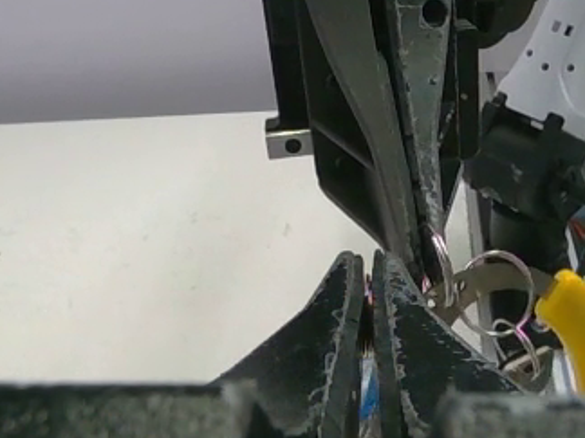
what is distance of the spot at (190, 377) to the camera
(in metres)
0.553 m from the camera.
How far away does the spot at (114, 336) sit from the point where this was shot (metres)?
The spot at (114, 336) sits about 0.596 m away.
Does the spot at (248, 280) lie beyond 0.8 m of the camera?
no
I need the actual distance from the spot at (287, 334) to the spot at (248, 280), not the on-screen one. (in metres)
They're about 0.523 m apart.
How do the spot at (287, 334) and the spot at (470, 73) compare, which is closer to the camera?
The spot at (287, 334) is in front.
